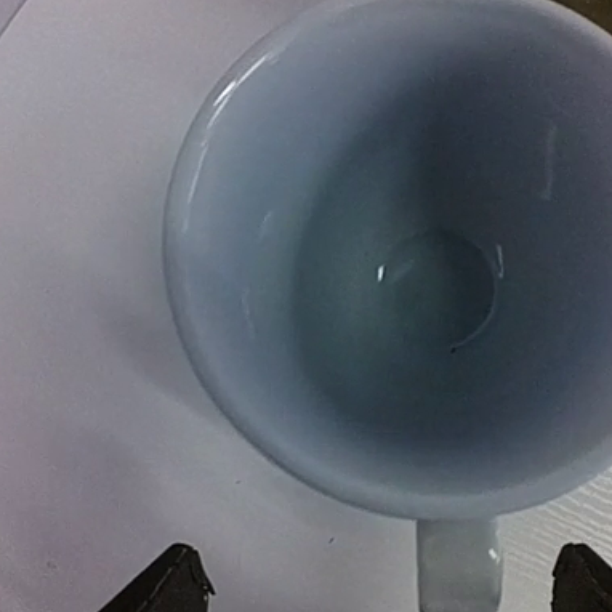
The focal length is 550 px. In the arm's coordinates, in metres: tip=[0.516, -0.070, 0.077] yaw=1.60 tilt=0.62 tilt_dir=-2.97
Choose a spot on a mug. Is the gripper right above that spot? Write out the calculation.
Mug: pixel (489, 180)
Going straight down, the gripper lands at: (405, 502)
Offset right in the image: about 0.022 m
Offset up in the image: about 0.084 m
Image right, in the arm's axes = (cos(yaw), sin(yaw)) = (cos(1.60), sin(1.60)) = (-0.029, 1.000)
Image up, in the arm's axes = (-sin(yaw), cos(yaw)) = (-1.000, -0.029)
Move = offset right * image right + offset up * image up = 0.022 * (-0.029, 1.000) + 0.084 * (-1.000, -0.029) = (-0.085, 0.020) m
New position = tip + move = (0.516, -0.070) + (-0.085, 0.020) = (0.431, -0.050) m
Distance to move = sqrt((-0.085)^2 + 0.020^2) = 0.087 m
Lined up (within 0.02 m)? 0.087 >= 0.02, so no
